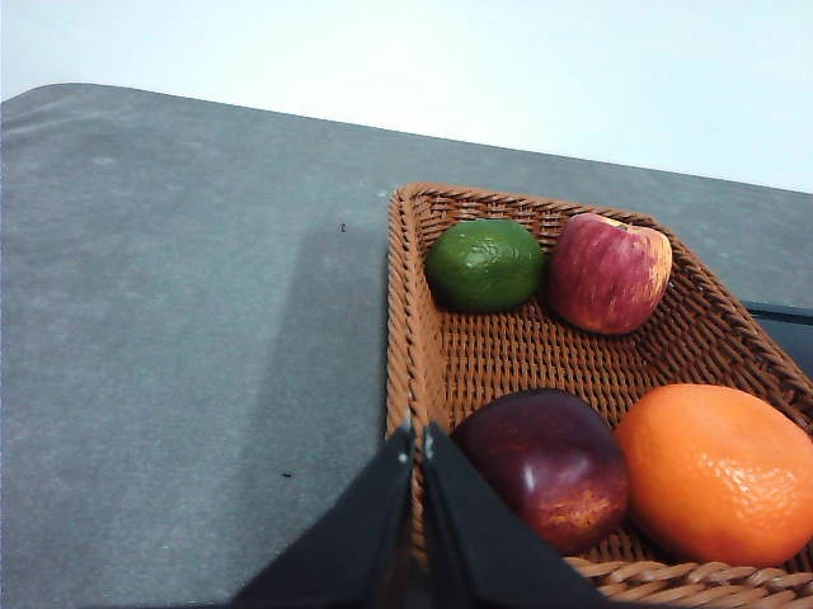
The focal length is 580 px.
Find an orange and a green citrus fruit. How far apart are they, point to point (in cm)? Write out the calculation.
Orange: at (720, 466), depth ≈ 20.9 cm
Green citrus fruit: at (484, 263), depth ≈ 33.7 cm
Gap across the image ≈ 10.9 cm
Depth gap = 33.7 − 20.9 = 12.8 cm
Straight-line distance = √(gap across the image² + depth gap²) = √(10.9² + 12.8²) = 16.8 cm
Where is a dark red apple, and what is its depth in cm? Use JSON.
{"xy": [543, 449], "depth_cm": 19.7}
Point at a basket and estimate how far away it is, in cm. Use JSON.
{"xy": [452, 362], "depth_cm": 32.2}
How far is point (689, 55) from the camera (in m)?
0.68
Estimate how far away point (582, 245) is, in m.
0.34
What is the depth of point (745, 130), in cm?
73.0
